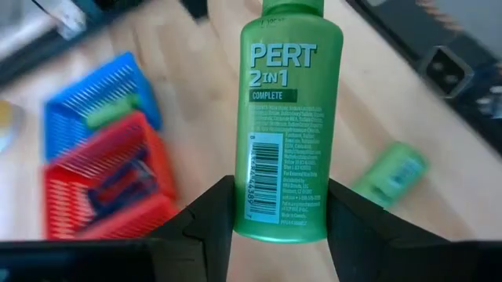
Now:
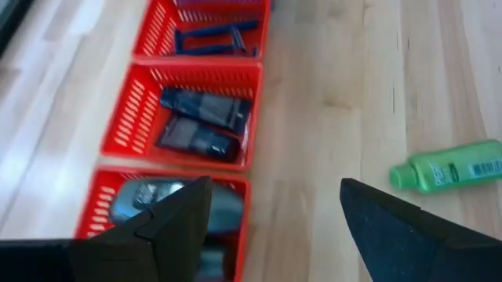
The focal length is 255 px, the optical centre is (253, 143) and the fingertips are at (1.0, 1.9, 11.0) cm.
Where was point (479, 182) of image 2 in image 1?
[407, 187]
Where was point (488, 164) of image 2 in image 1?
[403, 170]
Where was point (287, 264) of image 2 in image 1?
out of view
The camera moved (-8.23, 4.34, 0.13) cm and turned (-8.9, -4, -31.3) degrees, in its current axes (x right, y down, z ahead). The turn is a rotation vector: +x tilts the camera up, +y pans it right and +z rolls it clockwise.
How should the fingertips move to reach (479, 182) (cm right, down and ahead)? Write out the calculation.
In image 1: (407, 187)
Lens distortion: small
Without the rotation = (407, 187) rotated by (8.9, 4, 31.3) degrees = (389, 228)
Disparity in x = 389 - 479 = -90 px
Pixels from centre = 389 - 253 = 136 px
Depth = (focal length * move right - pixels from centre * move ahead) / disparity = (255 * (-8.23) - 136 * 0.13) / (-90) = (-2098.65 - 17.68) / (-90) = -2116.33 / (-90) = 23.5 cm
Right of the camera ≈ 21.2 cm
Down from the camera ≈ 3.6 cm
From the fingertips = (right, down, depth) - fingertips = (21.2, 3.6, 23.5) - (1.0, 1.9, 11.0) = (20.2, 1.7, 12.5) cm
Between the fingers? no
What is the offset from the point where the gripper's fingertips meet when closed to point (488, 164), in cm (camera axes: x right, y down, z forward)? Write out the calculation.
In image 1: (403, 170)
Lens distortion: small
Without the rotation = (403, 170) rotated by (8.9, 4, 31.3) degrees = (396, 212)
Disparity in x = 396 - 488 = -92 px
Pixels from centre = 396 - 253 = 143 px
Depth = (focal length * move right - pixels from centre * move ahead) / disparity = (255 * (-8.23) - 143 * 0.13) / (-92) = (-2098.65 - 18.59) / (-92) = -2117.24 / (-92) = 23.0 cm
Right of the camera ≈ 21.5 cm
Down from the camera ≈ 2.0 cm
From the fingertips = (right, down, depth) - fingertips = (21.5, 2.0, 23.0) - (1.0, 1.9, 11.0) = (20.5, 0.1, 12.0) cm
Between the fingers? no
